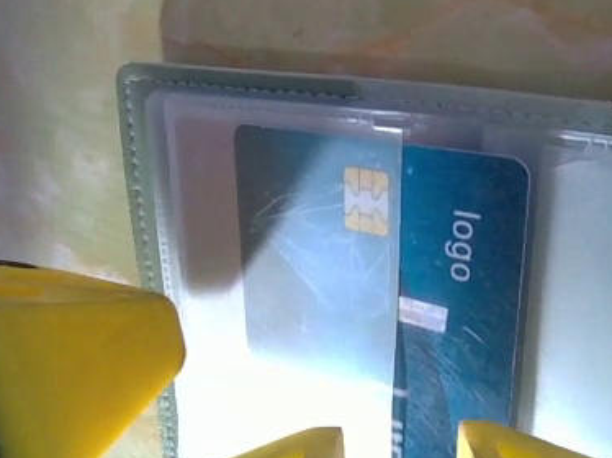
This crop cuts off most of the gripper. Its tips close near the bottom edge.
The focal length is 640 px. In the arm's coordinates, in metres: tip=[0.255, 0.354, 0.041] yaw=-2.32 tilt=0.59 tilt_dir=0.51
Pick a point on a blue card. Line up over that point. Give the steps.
Blue card: at (463, 303)
Going straight down, the gripper lands at: (455, 398)
Error right in the picture ≈ 0.002 m
Error up in the picture ≈ 0.018 m
Picture right, in the arm's axes = (cos(yaw), sin(yaw)) = (cos(-2.32), sin(-2.32)) = (-0.681, -0.732)
Picture up, in the arm's axes = (-sin(yaw), cos(yaw)) = (0.732, -0.681)
Move = error right × picture right + error up × picture up = 0.002 × (-0.681, -0.732) + 0.018 × (0.732, -0.681) = (0.012, -0.014) m
New position = tip + move = (0.255, 0.354) + (0.012, -0.014) = (0.267, 0.340) m
Length of the move = √(0.012² + (-0.014)²) = 0.018 m
Already lined up (within 0.02 m)? 0.018 < 0.02, so yes
